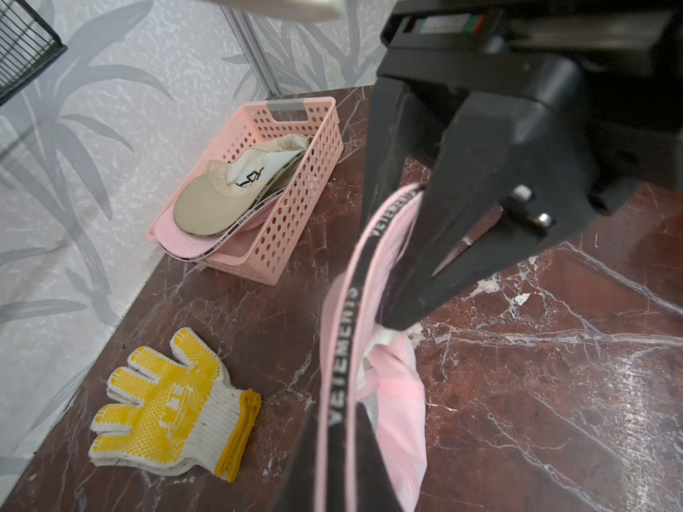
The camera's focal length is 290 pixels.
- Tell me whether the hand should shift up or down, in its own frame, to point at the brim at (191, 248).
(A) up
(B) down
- B
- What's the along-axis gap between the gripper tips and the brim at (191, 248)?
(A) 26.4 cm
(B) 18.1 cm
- A
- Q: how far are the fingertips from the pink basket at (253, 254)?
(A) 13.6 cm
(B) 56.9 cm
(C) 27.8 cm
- C
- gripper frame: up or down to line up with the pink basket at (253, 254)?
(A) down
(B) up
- A
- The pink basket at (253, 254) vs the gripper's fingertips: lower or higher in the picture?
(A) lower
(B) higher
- B
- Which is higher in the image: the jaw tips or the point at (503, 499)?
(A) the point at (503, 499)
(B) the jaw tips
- B
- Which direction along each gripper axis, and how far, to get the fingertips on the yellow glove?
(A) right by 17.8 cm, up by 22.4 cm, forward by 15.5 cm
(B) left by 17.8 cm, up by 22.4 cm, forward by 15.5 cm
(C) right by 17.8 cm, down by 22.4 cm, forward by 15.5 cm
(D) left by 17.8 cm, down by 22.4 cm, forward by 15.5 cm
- D
